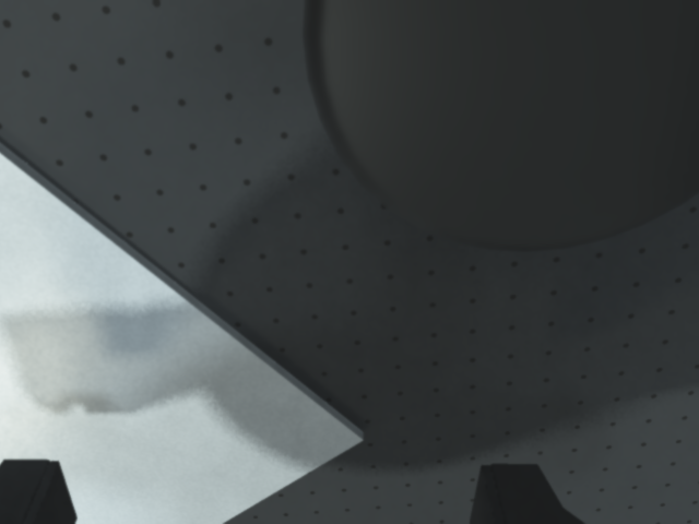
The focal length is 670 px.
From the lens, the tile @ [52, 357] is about 5.5 inches away.
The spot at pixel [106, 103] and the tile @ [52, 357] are 2.3 inches apart.
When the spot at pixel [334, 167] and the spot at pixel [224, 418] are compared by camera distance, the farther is the spot at pixel [224, 418].
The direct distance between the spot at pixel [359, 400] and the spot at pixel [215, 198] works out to 2.4 inches.
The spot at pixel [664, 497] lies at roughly 6.9 inches from the camera.
